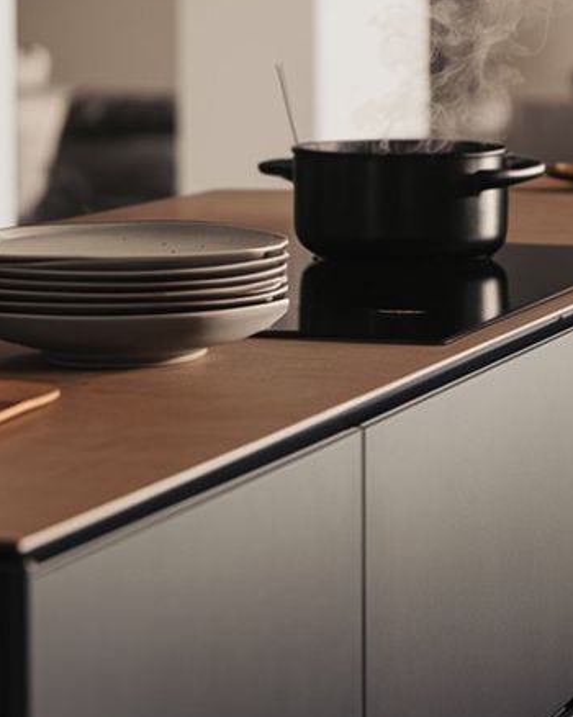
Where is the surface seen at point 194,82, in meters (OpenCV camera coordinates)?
(-0.31, -0.94, 8.14)

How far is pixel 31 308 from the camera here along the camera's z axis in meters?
1.86

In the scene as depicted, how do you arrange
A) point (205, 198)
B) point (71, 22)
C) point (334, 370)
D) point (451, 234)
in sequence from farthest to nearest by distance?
point (71, 22) > point (205, 198) > point (451, 234) > point (334, 370)

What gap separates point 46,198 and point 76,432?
1144cm

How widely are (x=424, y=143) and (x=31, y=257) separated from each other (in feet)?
2.67

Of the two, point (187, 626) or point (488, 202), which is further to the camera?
point (488, 202)

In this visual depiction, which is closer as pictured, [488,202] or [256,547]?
[256,547]

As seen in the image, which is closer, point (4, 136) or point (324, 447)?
point (324, 447)

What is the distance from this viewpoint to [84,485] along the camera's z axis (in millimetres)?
1460

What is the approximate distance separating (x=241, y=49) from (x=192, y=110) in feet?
0.91

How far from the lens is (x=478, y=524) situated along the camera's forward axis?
206 cm

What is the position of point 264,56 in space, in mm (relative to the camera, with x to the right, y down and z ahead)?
(-74, -1014, 8037)

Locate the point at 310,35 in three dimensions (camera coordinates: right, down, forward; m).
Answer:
(0.08, -1.08, 7.96)

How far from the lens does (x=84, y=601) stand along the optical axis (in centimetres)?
138

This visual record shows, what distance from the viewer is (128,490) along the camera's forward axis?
145 cm

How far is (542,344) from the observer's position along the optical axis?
223cm

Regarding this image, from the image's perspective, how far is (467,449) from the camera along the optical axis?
6.64ft

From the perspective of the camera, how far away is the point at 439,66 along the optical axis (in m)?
2.61

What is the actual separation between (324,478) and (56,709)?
417 mm

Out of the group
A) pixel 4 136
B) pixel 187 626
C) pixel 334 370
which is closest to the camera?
pixel 187 626

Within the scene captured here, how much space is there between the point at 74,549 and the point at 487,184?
1148mm

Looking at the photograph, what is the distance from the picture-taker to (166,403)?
177 cm

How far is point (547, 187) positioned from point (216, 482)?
2223mm
